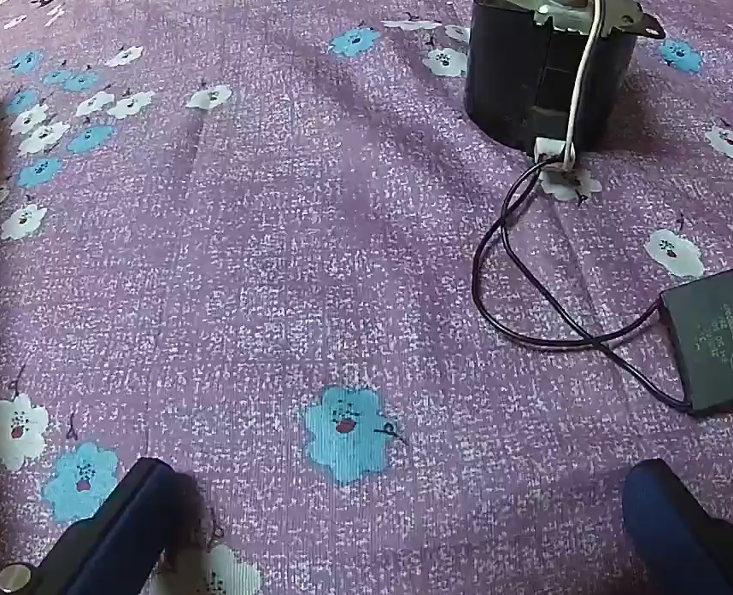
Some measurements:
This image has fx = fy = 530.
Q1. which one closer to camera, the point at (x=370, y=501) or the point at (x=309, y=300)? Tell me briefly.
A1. The point at (x=370, y=501).

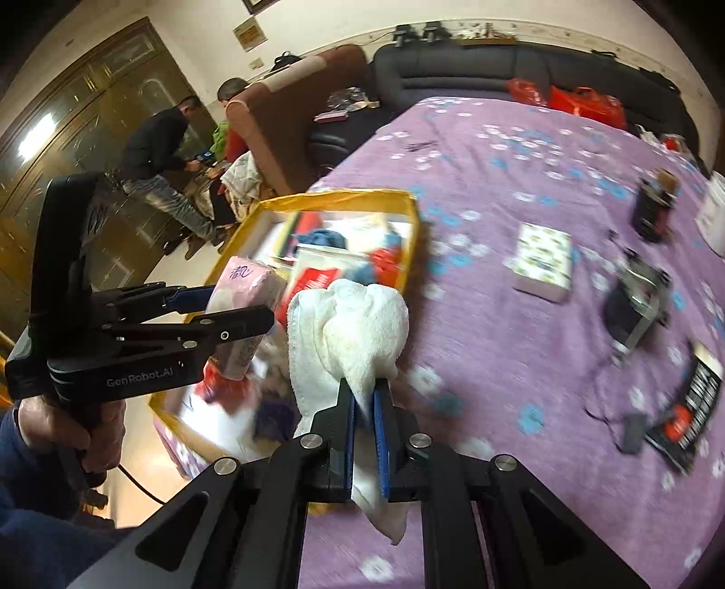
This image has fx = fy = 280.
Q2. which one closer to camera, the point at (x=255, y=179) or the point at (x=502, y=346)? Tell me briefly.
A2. The point at (x=502, y=346).

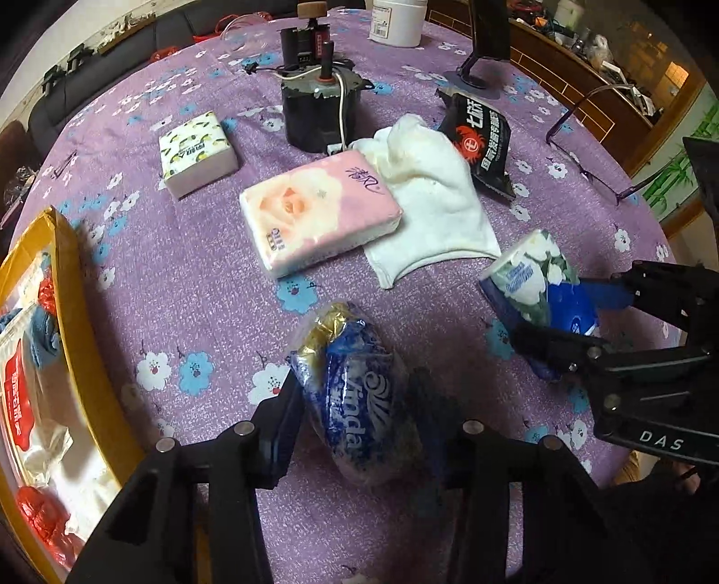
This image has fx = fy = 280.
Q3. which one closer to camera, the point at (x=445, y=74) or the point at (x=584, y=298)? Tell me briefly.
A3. The point at (x=584, y=298).

